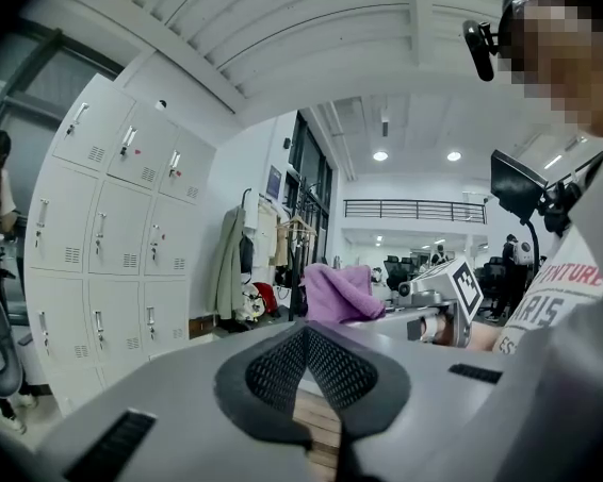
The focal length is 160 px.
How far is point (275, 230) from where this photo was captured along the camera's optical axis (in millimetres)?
1779

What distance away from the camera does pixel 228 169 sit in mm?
1668

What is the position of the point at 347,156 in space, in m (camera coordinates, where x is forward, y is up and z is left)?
(5.474, 3.138, -1.704)

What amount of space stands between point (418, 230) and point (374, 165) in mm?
3237

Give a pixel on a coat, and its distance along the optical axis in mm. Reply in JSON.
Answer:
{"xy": [232, 259], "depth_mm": 1433}

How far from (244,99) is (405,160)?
636.2 centimetres

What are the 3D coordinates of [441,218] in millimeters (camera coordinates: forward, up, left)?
(5259, 938, -5657)

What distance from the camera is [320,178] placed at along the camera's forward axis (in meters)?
5.23

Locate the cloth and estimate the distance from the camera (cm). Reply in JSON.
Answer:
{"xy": [340, 291], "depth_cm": 13.1}

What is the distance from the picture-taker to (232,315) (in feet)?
5.12

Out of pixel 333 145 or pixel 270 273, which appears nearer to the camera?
pixel 270 273

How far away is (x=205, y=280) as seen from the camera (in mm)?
1500

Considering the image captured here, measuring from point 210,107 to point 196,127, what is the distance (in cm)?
31.4

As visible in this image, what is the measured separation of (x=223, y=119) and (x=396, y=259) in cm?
452.0

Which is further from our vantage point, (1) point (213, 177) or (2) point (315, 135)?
(2) point (315, 135)

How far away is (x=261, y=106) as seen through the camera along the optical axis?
1452 millimetres

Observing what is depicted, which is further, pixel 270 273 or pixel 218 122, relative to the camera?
pixel 270 273

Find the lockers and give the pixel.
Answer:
(103, 238)

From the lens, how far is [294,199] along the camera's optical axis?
3.65m

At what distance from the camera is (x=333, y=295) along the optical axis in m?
0.14

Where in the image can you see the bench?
(321, 432)
